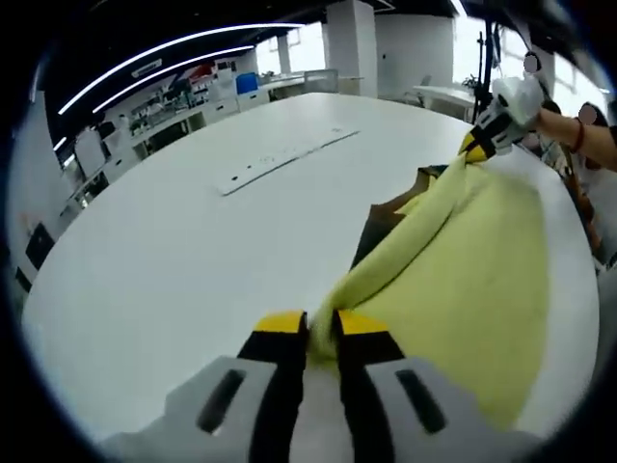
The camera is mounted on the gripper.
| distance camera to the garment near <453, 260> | 0.141 meters. |
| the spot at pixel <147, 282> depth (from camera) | 0.157 meters. |
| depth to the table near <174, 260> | 0.176 meters. |
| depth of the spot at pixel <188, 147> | 0.481 meters. |
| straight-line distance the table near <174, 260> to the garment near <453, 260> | 0.268 meters. |
